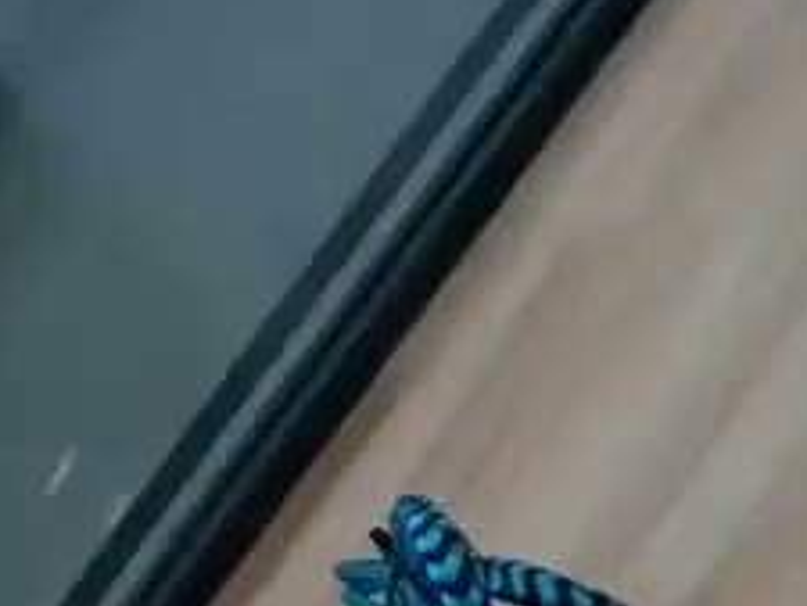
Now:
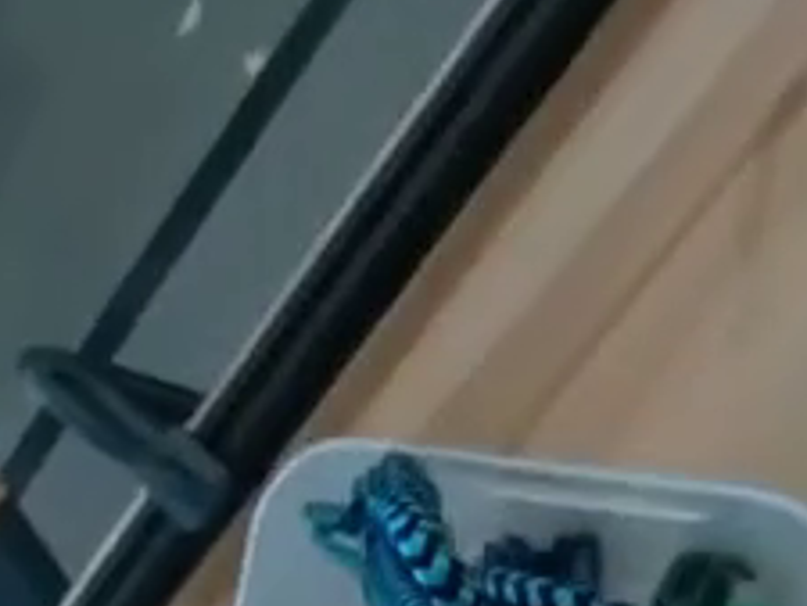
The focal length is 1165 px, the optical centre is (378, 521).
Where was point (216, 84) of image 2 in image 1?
[84, 522]
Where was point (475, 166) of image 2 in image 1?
out of view
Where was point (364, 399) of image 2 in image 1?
out of view
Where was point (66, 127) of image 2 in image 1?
out of view
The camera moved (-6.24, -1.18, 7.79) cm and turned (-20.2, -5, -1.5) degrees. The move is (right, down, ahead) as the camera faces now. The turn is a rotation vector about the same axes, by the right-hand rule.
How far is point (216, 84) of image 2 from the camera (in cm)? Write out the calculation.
In image 1: (84, 522)
Lens distortion: small
Corrected for the turn = (84, 522) rotated by (20.2, 5, 1.5) degrees = (181, 90)
Shift in x = 181 - 216 = -35 px
Pixels from centre = 181 - 378 = -197 px
Depth = (focal length × move right - pixels from centre × move ahead) / shift = (1165 × (-6.24) - (-197) × 7.79) / (-35) = (-7269.6 - (-1534.63)) / (-35) = -5734.97 / (-35) = 163.9 cm
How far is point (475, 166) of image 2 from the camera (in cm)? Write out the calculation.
In image 1: out of view, so can't triangulate
Depth ≈ 34.5 cm
